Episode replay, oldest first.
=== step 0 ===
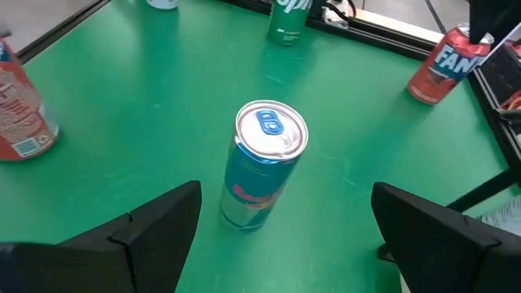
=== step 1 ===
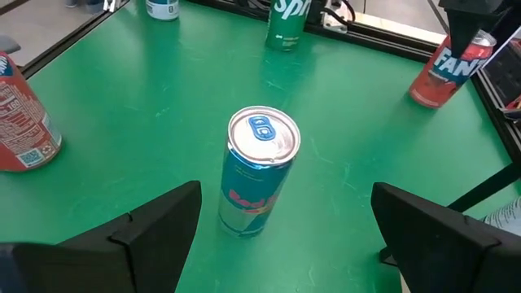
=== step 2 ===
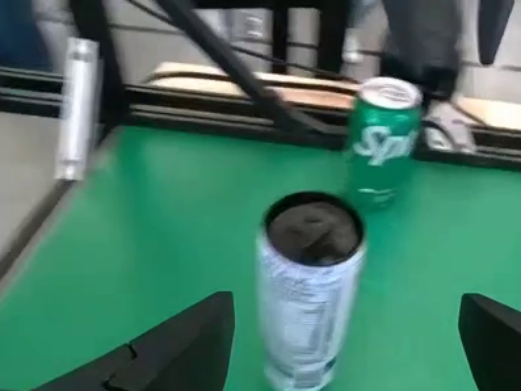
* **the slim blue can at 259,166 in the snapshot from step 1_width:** 0.05 meters
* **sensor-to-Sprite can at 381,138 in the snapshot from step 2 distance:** 0.38 meters
